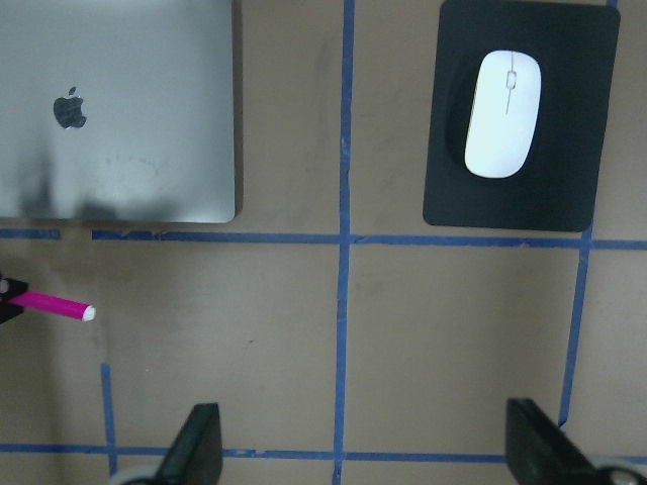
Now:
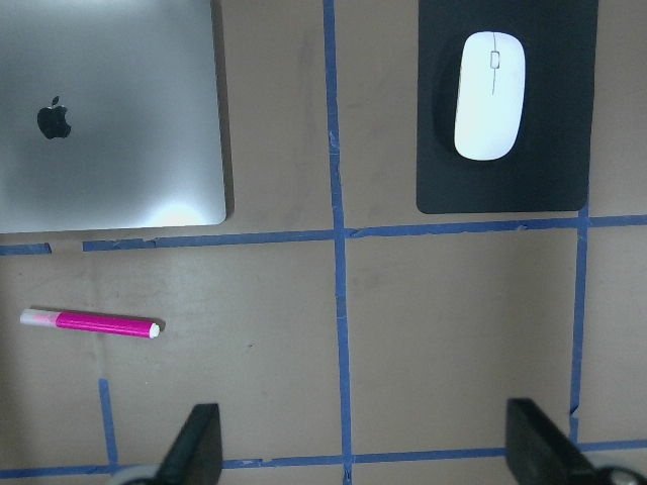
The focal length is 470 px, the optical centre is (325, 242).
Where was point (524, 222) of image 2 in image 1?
[527, 240]
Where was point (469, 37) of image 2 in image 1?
[487, 55]
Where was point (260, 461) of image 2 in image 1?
[253, 452]
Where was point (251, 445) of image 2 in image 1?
[245, 436]
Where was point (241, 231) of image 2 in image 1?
[248, 231]
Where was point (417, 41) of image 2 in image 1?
[435, 55]
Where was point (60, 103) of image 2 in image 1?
[76, 94]
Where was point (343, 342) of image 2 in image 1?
[341, 344]
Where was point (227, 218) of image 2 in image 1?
[236, 217]
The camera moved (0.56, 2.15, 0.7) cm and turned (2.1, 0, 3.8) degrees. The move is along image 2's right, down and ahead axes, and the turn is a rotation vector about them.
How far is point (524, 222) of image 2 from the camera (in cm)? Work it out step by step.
Same point in image 1: (527, 240)
Lens distortion: small
Corrected for the turn = (527, 240) rotated by (-2.1, 0, -3.8) degrees = (527, 244)
Shift in y = 244 - 222 = 22 px
Pixels from centre = 244 - 242 = 2 px
Depth = (focal length * move down - pixels from centre * move ahead) / shift = (470 * 2.15 - 2 * 0.7) / 22 = (1010.5 - 1.4) / 22 = 1009.1 / 22 = 45.9 cm
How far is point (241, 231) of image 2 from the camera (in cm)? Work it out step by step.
Same point in image 1: (248, 231)
Lens distortion: small
Corrected for the turn = (248, 231) rotated by (-2.1, 0, -3.8) degrees = (248, 253)
Shift in y = 253 - 231 = 22 px
Pixels from centre = 253 - 242 = 11 px
Depth = (focal length * move down - pixels from centre * move ahead) / shift = (470 * 2.15 - 11 * 0.7) / 22 = (1010.5 - 7.7) / 22 = 1002.8 / 22 = 45.6 cm
